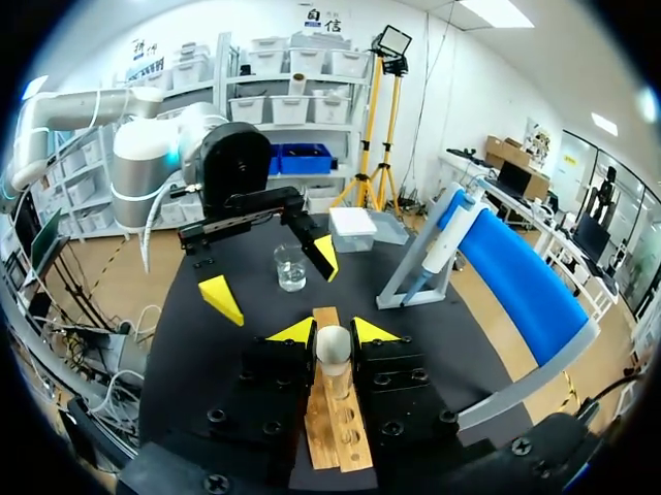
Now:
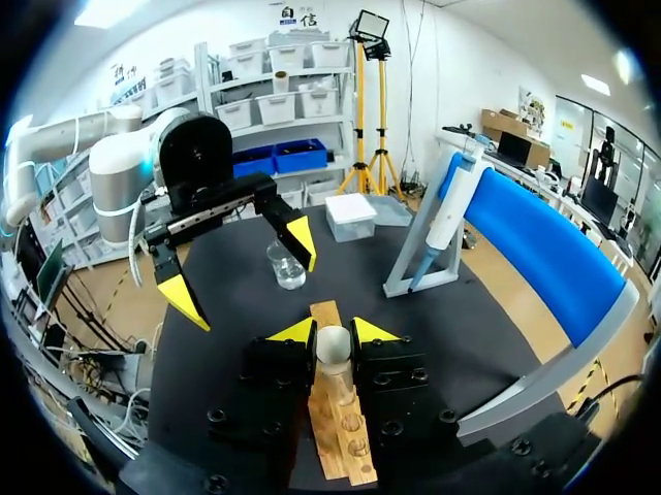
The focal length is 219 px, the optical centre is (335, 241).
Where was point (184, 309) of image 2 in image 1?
[225, 307]
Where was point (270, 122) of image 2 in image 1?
[280, 122]
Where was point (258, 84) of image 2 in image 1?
[274, 82]
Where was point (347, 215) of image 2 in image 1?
[349, 228]
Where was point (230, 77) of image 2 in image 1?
[248, 72]
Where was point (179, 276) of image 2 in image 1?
[220, 277]
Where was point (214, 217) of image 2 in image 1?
[245, 222]
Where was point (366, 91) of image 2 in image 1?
[378, 104]
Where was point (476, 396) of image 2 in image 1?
[452, 405]
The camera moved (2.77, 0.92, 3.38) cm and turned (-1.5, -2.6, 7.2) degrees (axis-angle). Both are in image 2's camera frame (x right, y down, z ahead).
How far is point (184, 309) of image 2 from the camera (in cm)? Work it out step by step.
Same point in image 1: (225, 307)
Lens distortion: too large to triangulate
Depth by eye: about 10.5 cm
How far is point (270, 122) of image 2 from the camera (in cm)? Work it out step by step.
Same point in image 1: (280, 122)
Lens distortion: too large to triangulate
Depth by eye: about 141.5 cm
